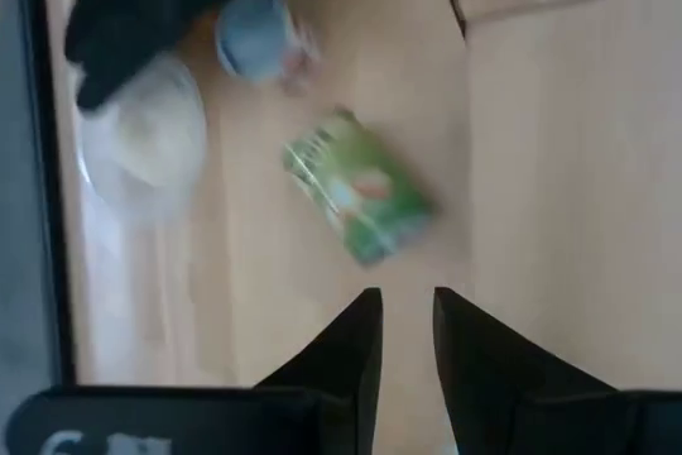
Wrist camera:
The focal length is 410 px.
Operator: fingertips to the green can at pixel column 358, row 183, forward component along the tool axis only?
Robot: About 17.3 centimetres, forward only.
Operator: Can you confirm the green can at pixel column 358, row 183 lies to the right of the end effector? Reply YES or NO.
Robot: NO
